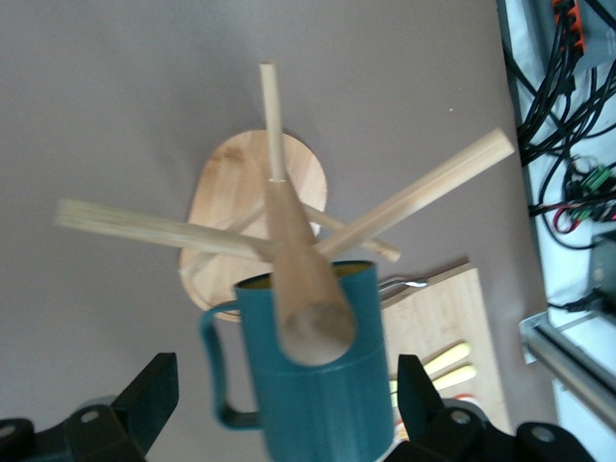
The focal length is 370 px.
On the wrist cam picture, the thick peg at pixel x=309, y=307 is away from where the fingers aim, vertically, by five centimetres up.
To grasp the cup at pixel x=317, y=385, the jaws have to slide right.
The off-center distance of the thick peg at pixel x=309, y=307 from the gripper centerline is one centimetre right.
